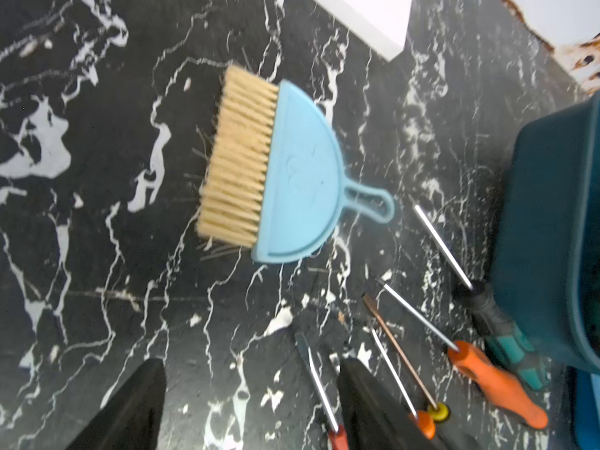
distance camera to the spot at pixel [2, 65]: 11.5 cm
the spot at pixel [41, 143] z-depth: 12.1 cm
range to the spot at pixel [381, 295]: 23.4 cm
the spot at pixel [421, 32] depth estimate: 32.0 cm
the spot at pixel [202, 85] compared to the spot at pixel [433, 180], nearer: the spot at pixel [202, 85]
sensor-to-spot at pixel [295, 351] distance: 18.6 cm
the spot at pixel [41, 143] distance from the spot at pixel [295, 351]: 18.2 cm
